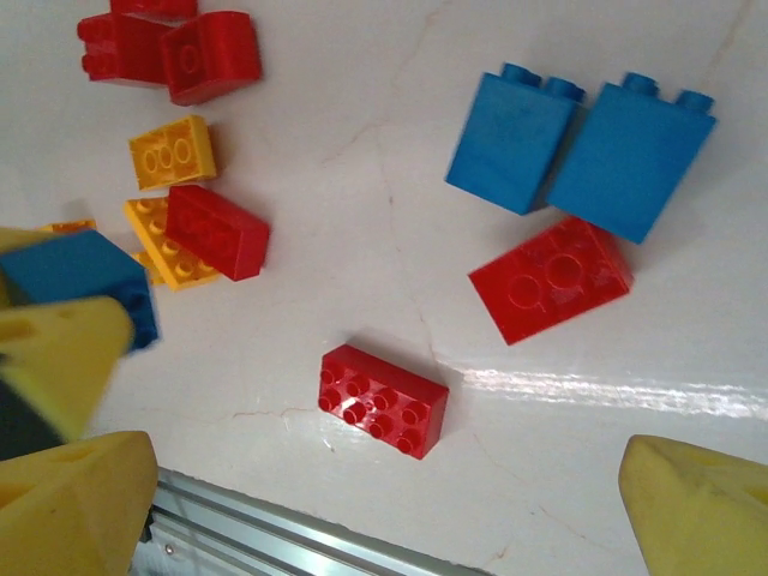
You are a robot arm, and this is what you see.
the on-screen vertical direction for getting the blue brick located at column 81, row 264 to the blue lego located at column 639, row 143 is up
To place the blue lego located at column 639, row 143 at the yellow brick located at column 172, row 155, the robot would have to move it horizontally to the left in the image.
Relative to the blue lego located at column 639, row 143, the blue brick located at column 81, row 264 is on the left in the image.
